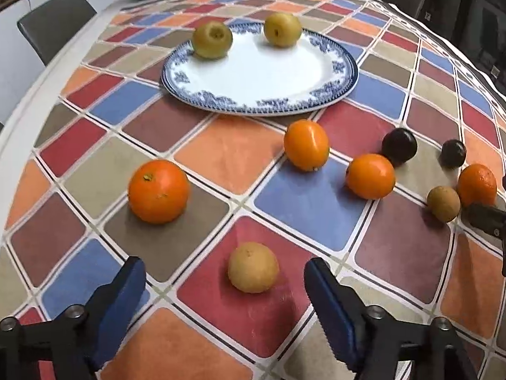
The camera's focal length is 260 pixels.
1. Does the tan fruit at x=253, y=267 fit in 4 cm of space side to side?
Yes.
